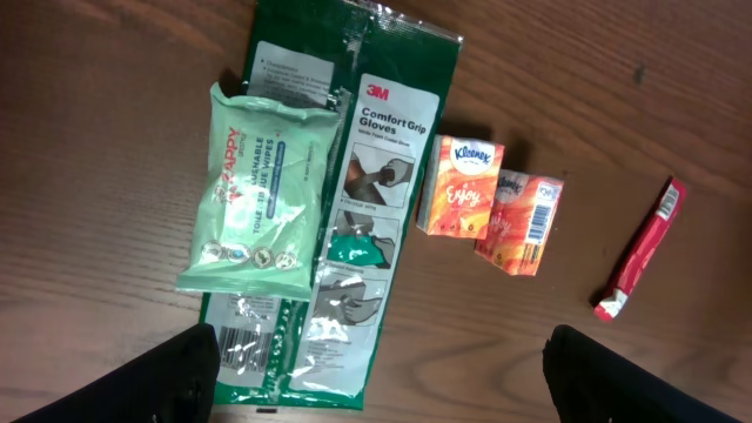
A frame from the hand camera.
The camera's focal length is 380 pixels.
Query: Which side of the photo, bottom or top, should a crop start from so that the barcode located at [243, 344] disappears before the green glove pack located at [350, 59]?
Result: Bottom
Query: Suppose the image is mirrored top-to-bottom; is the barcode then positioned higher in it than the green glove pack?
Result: Yes
